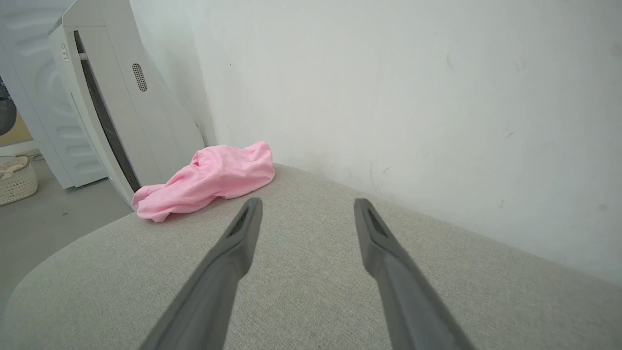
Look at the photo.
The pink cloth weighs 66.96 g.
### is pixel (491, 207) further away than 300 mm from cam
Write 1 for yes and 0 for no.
1

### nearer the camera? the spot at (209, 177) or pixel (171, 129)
spot at (209, 177)

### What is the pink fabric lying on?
A grey fabric-like surface.

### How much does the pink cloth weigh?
The pink cloth weighs 66.96 g.

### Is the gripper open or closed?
The gripper is open.

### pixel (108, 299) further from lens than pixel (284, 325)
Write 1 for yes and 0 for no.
1

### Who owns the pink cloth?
Can't tell from the photo.

